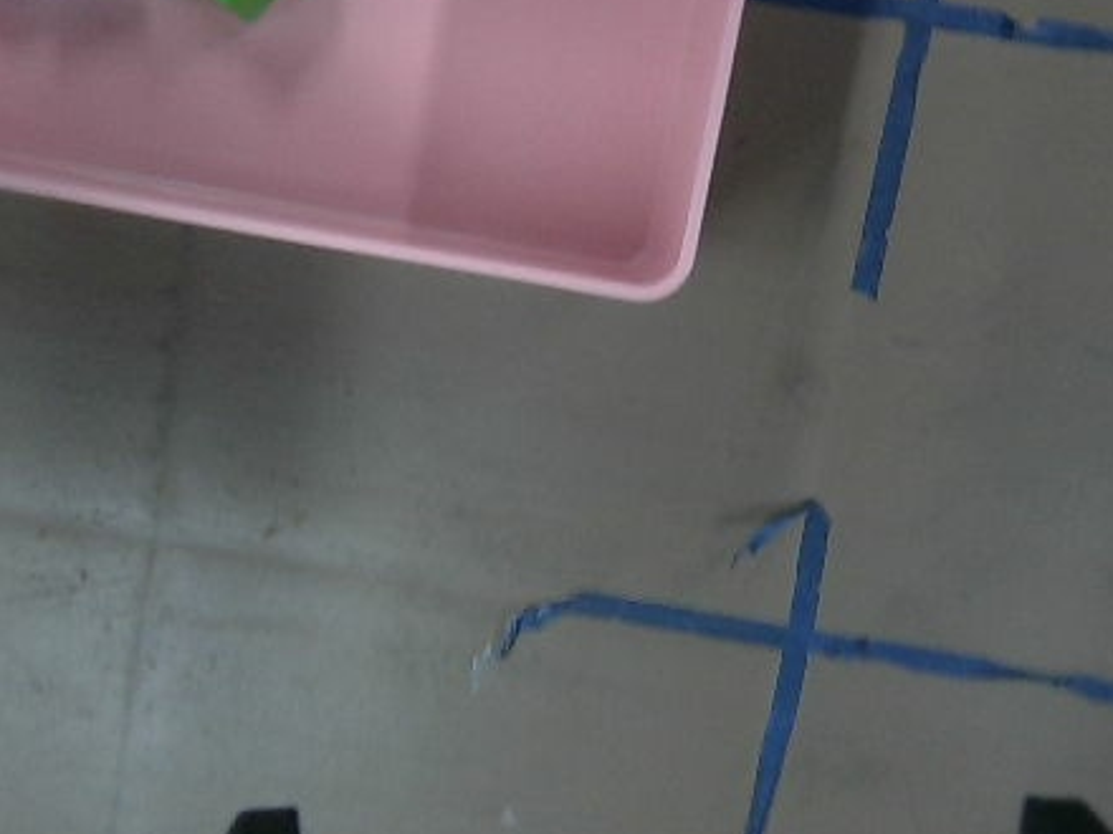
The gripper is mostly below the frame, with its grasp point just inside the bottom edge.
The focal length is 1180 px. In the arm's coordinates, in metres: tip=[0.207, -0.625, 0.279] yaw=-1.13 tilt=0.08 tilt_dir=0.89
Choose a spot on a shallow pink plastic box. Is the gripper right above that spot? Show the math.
Shallow pink plastic box: at (486, 79)
Where the gripper would land: (628, 530)
Offset right in the image ≈ -0.049 m
Offset up in the image ≈ 0.169 m
Image right, in the arm's axes = (cos(yaw), sin(yaw)) = (cos(-1.13), sin(-1.13)) = (0.427, -0.904)
Image up, in the arm's axes = (-sin(yaw), cos(yaw)) = (0.904, 0.427)
Move = offset right × image right + offset up × image up = -0.049 × (0.427, -0.904) + 0.169 × (0.904, 0.427) = (0.132, 0.116) m
New position = tip + move = (0.207, -0.625) + (0.132, 0.116) = (0.339, -0.509) m
Length of the move = √(0.132² + 0.116²) = 0.176 m
Lined up (within 0.02 m)? 0.176 ≥ 0.02, so no
